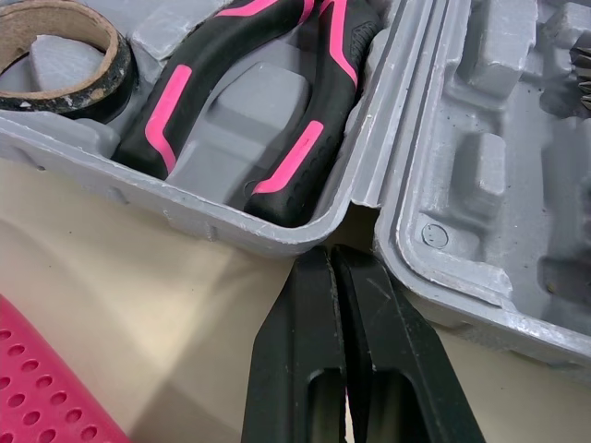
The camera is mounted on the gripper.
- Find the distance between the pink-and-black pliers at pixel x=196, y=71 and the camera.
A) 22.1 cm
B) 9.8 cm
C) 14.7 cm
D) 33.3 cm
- B) 9.8 cm
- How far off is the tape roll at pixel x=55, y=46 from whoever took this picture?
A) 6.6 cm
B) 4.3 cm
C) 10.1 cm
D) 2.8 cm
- C) 10.1 cm
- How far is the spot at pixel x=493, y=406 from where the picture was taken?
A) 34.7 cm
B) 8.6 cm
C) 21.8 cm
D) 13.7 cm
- B) 8.6 cm
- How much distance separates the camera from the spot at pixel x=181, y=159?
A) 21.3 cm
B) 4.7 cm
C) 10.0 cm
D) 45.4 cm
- C) 10.0 cm
